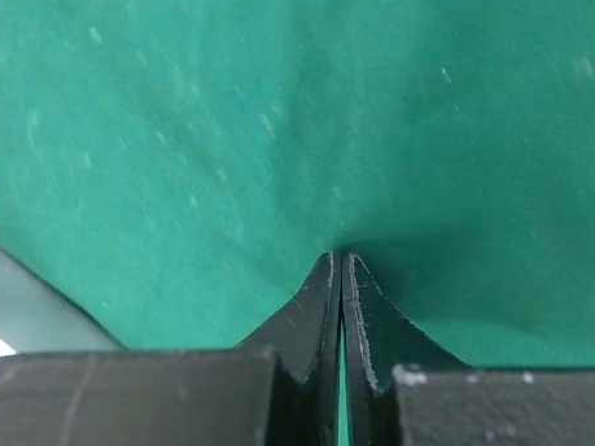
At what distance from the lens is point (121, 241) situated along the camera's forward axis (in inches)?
6.88

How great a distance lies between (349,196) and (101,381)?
0.327 ft

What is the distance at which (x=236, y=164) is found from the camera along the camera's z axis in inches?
5.44

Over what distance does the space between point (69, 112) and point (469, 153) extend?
0.12 m

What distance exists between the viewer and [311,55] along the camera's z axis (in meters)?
0.12

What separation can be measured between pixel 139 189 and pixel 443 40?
100 millimetres

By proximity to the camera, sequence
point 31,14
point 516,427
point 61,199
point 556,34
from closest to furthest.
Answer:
point 516,427, point 556,34, point 31,14, point 61,199

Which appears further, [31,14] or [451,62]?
[31,14]

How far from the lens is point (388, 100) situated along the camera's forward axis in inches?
4.46

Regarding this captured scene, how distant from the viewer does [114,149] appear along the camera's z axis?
15.4 cm

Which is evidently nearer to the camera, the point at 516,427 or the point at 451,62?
the point at 516,427

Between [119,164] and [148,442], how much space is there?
0.443ft

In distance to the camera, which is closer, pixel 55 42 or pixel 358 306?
pixel 358 306

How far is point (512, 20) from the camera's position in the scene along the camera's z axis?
0.10 metres

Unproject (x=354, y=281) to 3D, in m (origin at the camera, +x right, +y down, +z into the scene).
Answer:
(0.013, 0.014, 0.118)

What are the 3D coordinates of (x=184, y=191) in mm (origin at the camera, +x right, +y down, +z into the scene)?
(-32, -9, 151)

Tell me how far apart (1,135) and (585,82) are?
17.2cm

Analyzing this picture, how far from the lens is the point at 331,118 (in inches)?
4.74

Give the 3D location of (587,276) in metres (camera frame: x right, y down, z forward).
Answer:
(0.068, 0.013, 0.114)

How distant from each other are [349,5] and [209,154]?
0.183ft

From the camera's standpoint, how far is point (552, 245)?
115 mm

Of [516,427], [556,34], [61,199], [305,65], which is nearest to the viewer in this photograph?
[516,427]

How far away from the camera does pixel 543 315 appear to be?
0.408ft
